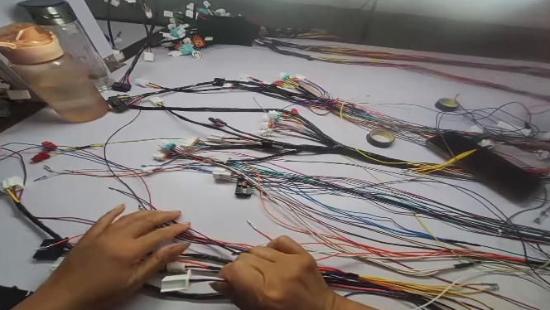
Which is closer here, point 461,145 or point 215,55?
point 461,145

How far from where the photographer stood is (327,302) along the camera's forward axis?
0.797 feet

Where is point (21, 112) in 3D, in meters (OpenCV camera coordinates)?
(-0.473, -0.107, 0.503)

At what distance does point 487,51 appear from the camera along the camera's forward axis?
1.347m

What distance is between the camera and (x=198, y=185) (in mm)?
554

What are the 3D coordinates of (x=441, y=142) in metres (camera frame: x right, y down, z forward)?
(0.293, -0.031, 0.446)

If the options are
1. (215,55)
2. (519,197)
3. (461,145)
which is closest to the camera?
(519,197)

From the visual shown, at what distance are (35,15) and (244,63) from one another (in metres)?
0.393

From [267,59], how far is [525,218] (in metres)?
0.670

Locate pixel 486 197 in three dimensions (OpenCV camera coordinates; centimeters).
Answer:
(31.0, 8.1, 37.8)

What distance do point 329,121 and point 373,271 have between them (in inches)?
12.51

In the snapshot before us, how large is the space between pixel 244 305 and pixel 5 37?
0.510 meters

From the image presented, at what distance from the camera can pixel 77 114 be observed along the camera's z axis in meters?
0.475

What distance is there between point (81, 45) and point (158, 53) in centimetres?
25.1

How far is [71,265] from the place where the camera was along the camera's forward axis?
0.812 ft

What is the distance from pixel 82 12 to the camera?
53.4 centimetres

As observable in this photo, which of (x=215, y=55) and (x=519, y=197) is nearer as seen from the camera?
(x=519, y=197)

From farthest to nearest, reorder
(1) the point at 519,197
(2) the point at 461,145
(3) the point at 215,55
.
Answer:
(3) the point at 215,55, (2) the point at 461,145, (1) the point at 519,197

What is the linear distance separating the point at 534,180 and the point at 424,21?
144.1cm

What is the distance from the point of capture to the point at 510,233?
33.6 cm

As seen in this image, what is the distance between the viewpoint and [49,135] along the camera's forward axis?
45.7cm

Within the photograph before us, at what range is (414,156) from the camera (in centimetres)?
42.6
